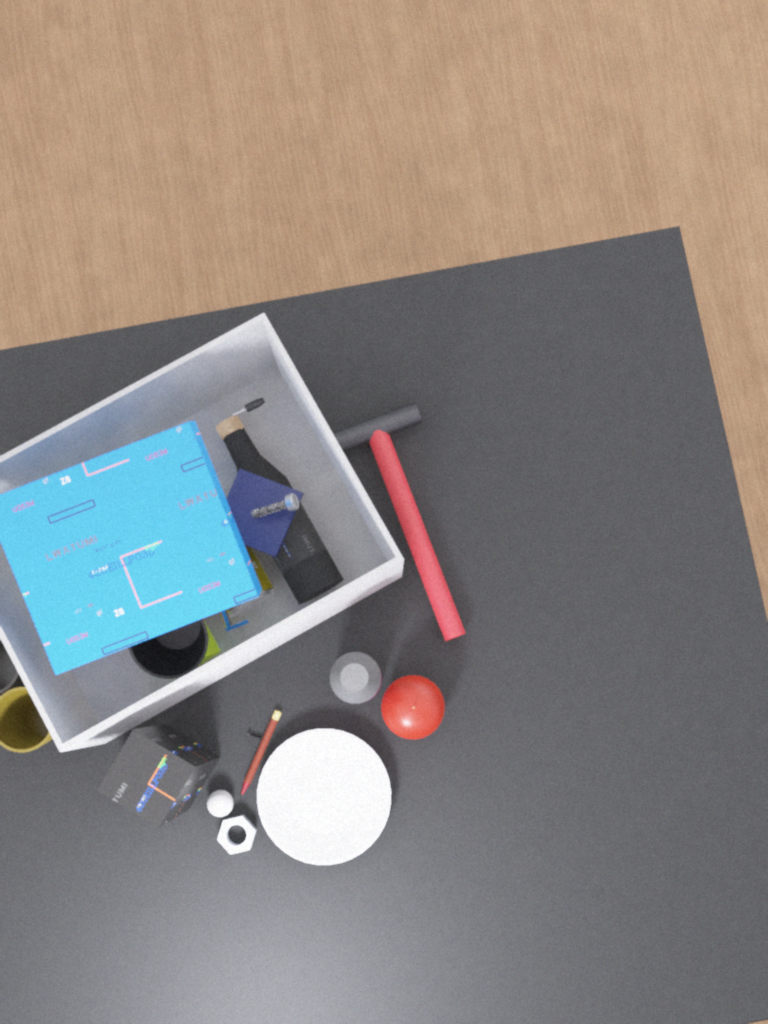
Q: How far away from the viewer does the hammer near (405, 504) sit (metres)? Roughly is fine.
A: 1.6 m
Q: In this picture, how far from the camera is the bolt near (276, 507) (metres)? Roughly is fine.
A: 1.5 m
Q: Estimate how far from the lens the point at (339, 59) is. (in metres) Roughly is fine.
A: 2.6 m
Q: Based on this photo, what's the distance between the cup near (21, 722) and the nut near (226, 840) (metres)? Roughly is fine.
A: 0.3 m
